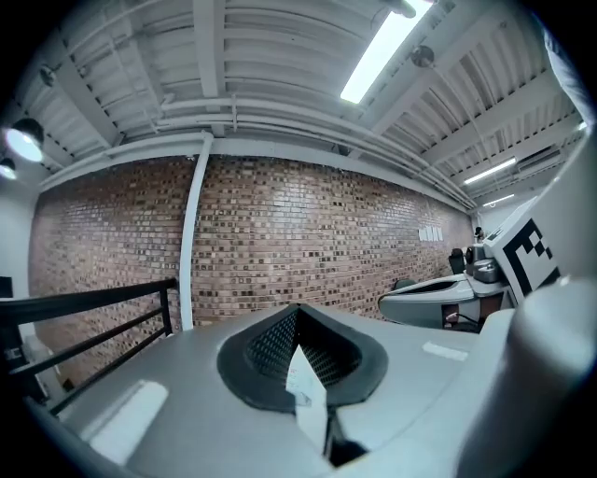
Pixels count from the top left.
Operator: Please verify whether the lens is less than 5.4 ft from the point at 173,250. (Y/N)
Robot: Y
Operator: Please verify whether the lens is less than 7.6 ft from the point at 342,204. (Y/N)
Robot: Y
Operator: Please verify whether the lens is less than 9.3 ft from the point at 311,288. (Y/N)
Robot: Y
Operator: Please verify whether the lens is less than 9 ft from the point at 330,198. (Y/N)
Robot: Y
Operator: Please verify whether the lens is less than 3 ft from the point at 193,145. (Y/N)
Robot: N
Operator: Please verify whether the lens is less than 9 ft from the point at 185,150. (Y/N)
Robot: Y
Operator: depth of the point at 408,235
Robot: 6.5 ft
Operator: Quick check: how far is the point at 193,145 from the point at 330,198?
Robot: 5.9 ft
